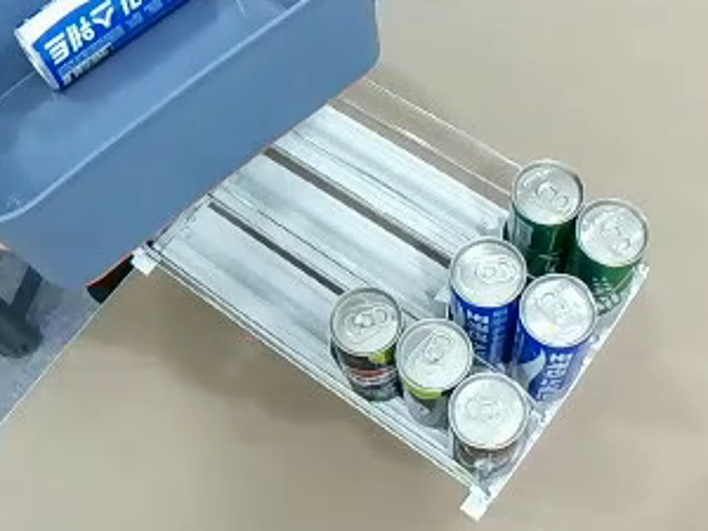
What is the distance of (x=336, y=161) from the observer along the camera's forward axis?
770 mm

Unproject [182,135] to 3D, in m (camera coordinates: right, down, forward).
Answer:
(-0.091, -0.070, 0.445)

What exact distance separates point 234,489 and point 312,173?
0.292 m

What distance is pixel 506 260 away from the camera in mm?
563

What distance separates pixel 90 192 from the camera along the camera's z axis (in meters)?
0.426

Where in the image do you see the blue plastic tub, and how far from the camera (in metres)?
(218, 121), 0.456 metres

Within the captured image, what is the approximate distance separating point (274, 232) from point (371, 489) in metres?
0.242

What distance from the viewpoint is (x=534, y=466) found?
644mm

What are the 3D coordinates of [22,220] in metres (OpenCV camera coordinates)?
(-0.167, -0.024, 0.406)

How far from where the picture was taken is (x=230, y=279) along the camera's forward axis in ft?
2.403

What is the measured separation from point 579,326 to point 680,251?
21.8cm

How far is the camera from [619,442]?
644 mm

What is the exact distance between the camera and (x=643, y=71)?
77.9 cm

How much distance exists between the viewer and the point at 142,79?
0.541 meters

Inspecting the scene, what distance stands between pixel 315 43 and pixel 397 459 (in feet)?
1.118

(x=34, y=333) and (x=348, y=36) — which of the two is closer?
(x=348, y=36)

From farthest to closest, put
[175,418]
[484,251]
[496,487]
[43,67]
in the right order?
1. [175,418]
2. [496,487]
3. [484,251]
4. [43,67]

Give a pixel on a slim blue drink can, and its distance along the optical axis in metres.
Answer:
[112, 8], 0.520 metres

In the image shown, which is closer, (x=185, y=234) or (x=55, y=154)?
(x=55, y=154)
